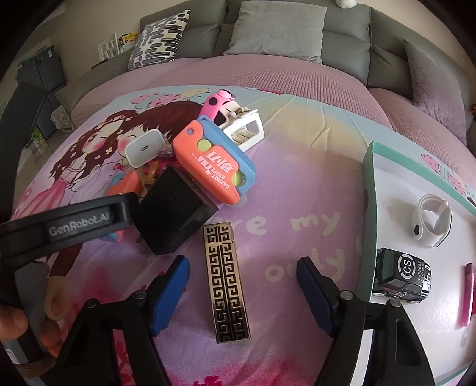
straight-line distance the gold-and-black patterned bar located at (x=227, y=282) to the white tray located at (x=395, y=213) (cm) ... 16.5
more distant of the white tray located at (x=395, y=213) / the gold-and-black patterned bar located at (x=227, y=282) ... white tray
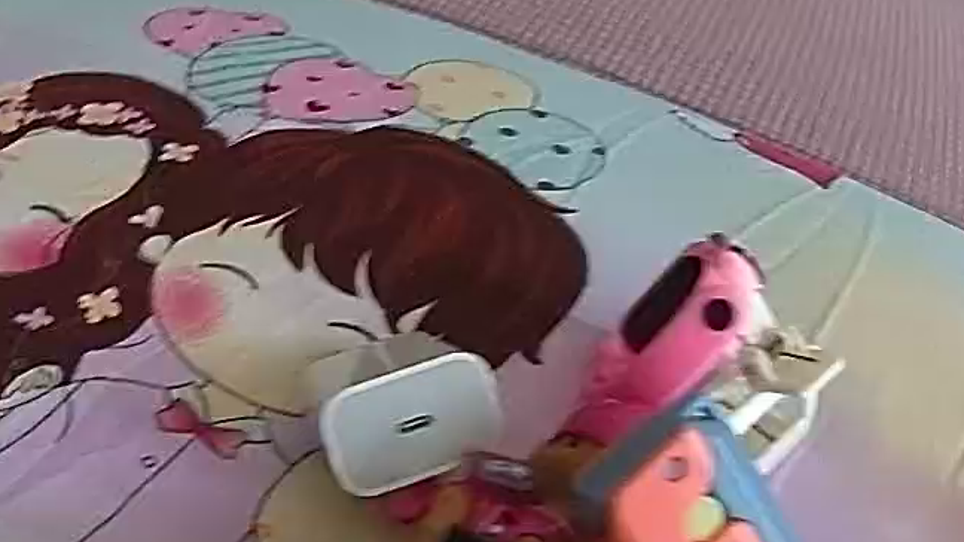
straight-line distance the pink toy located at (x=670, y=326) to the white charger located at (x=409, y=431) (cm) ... 6.9
